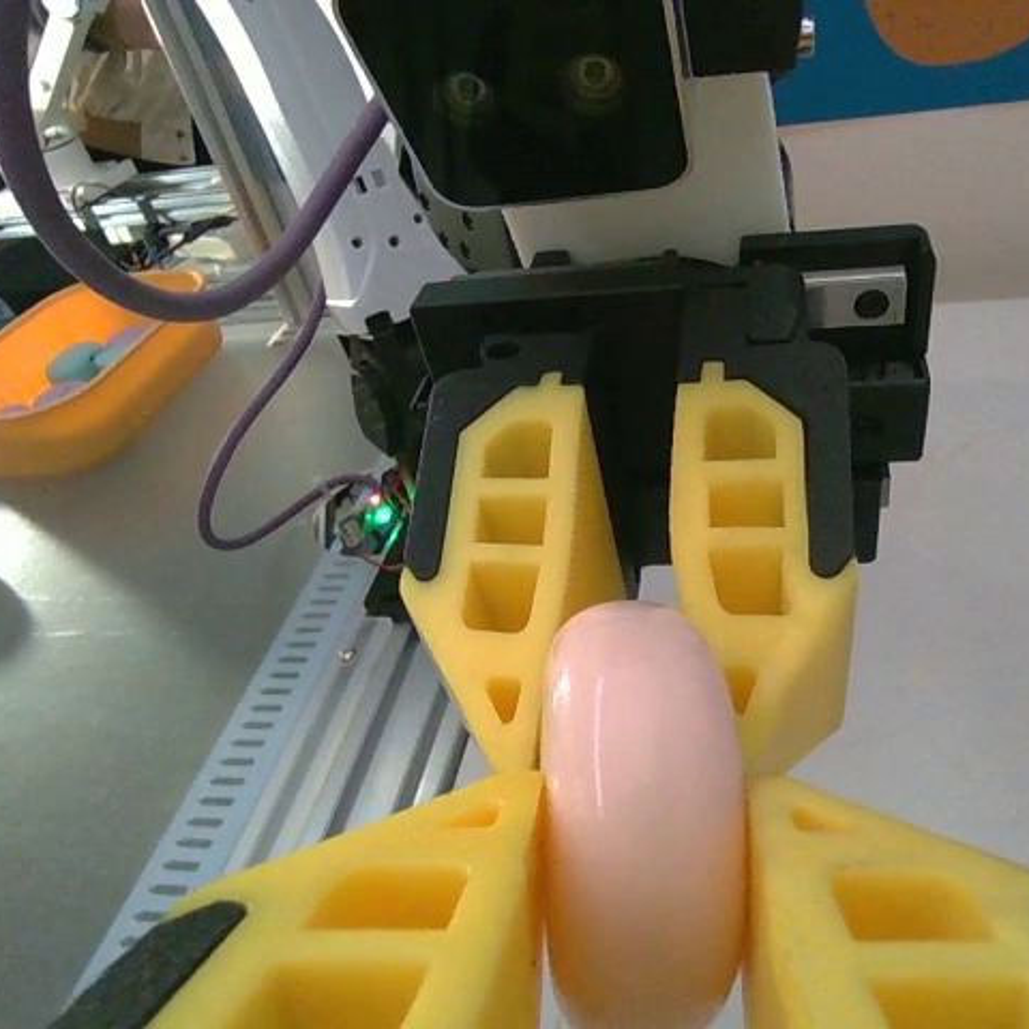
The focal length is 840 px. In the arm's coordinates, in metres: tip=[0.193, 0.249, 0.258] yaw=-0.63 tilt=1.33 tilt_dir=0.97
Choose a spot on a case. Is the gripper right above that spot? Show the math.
Case: pixel (644, 826)
Going straight down, the gripper lands at: (646, 816)
Gap right in the image ≈ 0.001 m
Gap up in the image ≈ -0.009 m
Image right, in the arm's axes = (cos(yaw), sin(yaw)) = (cos(-0.63), sin(-0.63)) = (0.808, -0.589)
Image up, in the arm's axes = (-sin(yaw), cos(yaw)) = (0.589, 0.808)
Move = gap right · image right + gap up · image up = 0.001 · (0.808, -0.589) + (-0.009) · (0.589, 0.808) = (-0.004, -0.008) m
Target = tip + move = (0.193, 0.249) + (-0.004, -0.008) = (0.189, 0.241) m
Distance to move = √((-0.004)² + (-0.008)²) = 0.009 m
Lined up (within 0.02 m)? 0.009 < 0.02, so yes
